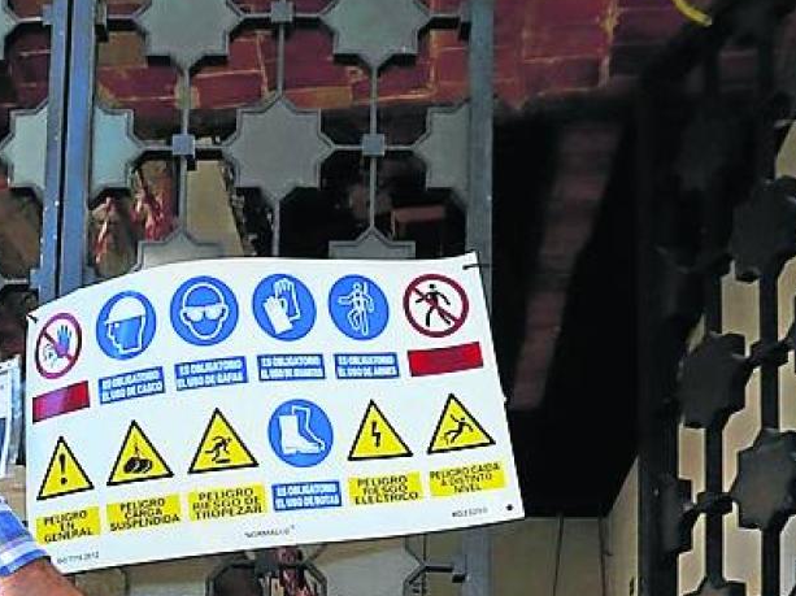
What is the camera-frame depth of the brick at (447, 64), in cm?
453.9
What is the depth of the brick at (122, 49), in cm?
441.0
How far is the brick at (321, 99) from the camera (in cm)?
472.3
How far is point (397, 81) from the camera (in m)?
4.62
